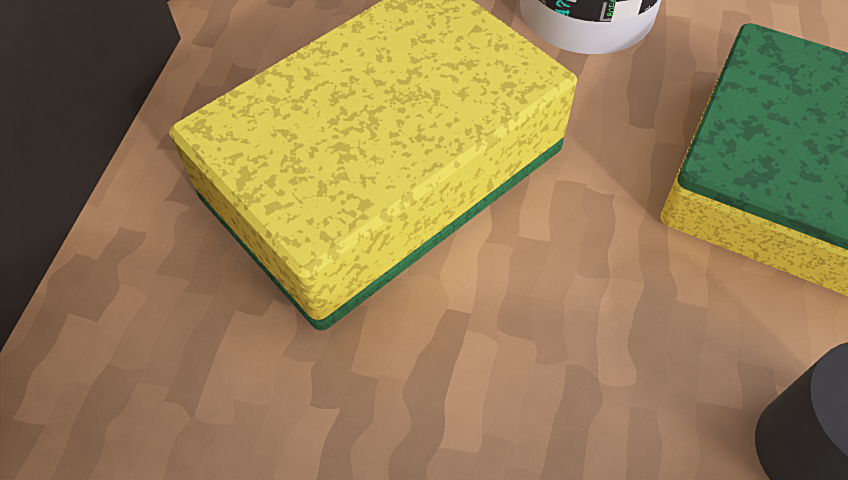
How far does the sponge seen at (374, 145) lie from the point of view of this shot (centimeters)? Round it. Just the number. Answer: 21
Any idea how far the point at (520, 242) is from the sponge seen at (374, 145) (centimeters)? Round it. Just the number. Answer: 6
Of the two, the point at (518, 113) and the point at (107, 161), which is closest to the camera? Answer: point at (518, 113)
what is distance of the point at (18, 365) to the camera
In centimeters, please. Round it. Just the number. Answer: 21
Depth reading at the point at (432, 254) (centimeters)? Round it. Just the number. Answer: 23
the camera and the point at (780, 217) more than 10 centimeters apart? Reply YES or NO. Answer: YES
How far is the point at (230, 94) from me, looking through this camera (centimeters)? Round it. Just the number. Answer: 22
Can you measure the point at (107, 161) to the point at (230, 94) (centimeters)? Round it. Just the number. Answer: 6
